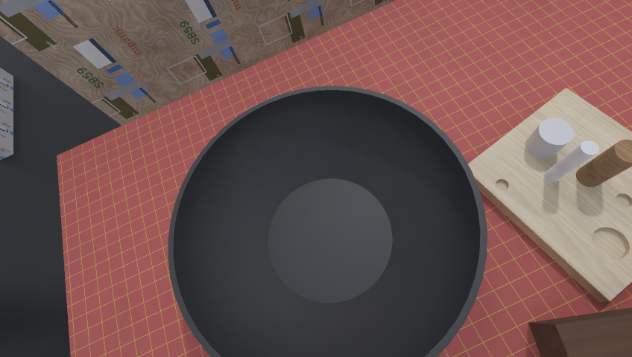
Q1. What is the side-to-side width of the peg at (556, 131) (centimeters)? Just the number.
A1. 2.9

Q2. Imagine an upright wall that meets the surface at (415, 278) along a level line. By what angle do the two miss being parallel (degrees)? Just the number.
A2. 47

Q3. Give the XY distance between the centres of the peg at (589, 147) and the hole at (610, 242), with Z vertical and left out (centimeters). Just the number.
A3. 7.2

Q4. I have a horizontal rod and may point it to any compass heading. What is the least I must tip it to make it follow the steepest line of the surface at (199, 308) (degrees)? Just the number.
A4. 73

